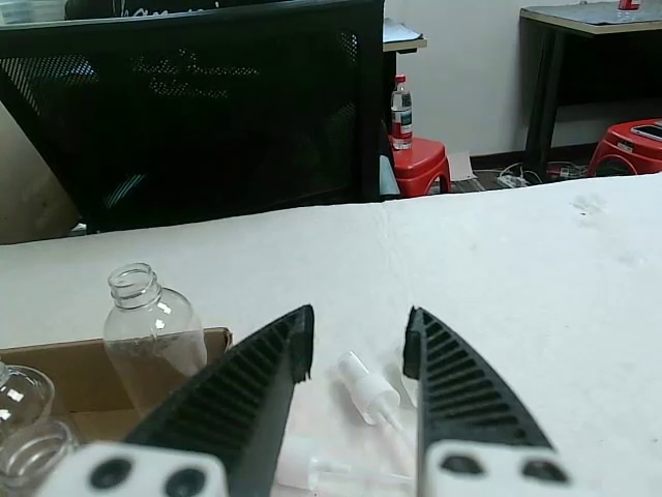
1. What is the direct line distance between the spot at pixel (629, 351) and the open bottle near (151, 333)?
268mm
2. What's the z-distance of the spot at pixel (607, 108) from the camera?
1571mm
3. Which of these two is further from the camera: the spot at pixel (629, 351), the open bottle near (151, 333)?
the spot at pixel (629, 351)
4. In this picture, how far from the camera is the spot at pixel (531, 253)?
372mm
5. Determine whether the spot at pixel (424, 82) is located at a distance greater than 3500mm from the camera. (Y/N)
N
6. So how far away from us is the spot at pixel (227, 101) in this picture?
534mm
7. Of the two, the spot at pixel (428, 222) and the spot at pixel (352, 86), which one is farther back?
the spot at pixel (352, 86)
